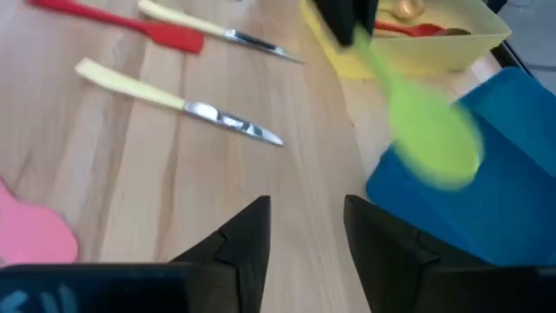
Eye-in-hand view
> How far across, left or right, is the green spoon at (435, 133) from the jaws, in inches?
3.1in to the right
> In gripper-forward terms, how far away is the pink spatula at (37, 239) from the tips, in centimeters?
7.2cm
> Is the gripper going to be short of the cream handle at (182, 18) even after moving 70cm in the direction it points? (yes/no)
no
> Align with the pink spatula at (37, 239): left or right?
left
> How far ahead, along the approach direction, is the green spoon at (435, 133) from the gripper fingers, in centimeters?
6.0cm
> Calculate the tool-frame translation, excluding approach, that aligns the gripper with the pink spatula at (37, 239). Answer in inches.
7.3in to the left, 2.8in down
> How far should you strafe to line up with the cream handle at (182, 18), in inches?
5.2in to the left
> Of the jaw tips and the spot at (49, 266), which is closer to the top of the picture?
the jaw tips
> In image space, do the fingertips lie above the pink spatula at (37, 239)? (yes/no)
yes
